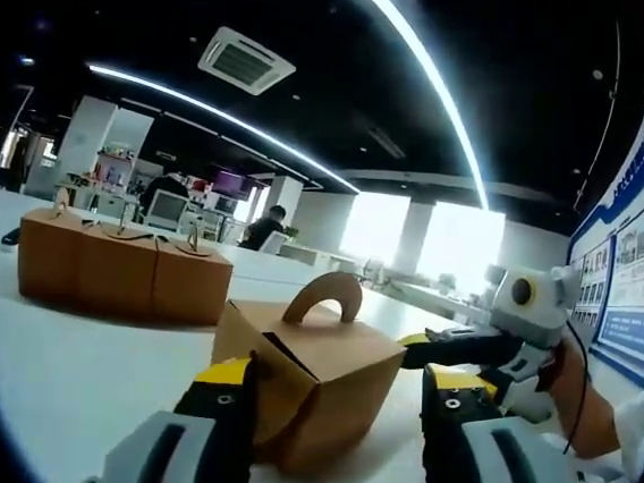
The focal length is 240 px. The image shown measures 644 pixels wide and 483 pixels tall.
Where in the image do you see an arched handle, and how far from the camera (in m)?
(324, 296), 0.147 m

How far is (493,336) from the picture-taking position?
0.17 m

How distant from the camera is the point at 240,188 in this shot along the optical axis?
3.22 metres

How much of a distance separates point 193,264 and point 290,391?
199mm

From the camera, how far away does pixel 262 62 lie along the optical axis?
1.83 meters

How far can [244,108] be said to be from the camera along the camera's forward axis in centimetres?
329.5

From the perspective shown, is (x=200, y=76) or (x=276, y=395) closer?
(x=276, y=395)

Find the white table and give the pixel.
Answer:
(78, 373)

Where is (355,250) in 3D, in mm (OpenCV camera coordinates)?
(731, 186, 5198)

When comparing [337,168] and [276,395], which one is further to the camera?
[337,168]

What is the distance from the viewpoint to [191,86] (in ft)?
8.72

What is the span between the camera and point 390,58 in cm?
177.8

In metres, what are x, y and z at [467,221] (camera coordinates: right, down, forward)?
(2.884, -0.435, 4.125)

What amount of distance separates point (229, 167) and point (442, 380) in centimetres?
623.9

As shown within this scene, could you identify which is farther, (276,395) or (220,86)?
(220,86)

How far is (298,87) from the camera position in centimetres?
263.4

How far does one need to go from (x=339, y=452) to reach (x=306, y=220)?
224.79 inches

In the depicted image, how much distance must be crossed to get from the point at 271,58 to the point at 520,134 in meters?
2.90

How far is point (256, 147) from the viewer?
4.84 meters

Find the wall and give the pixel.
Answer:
[640,277]
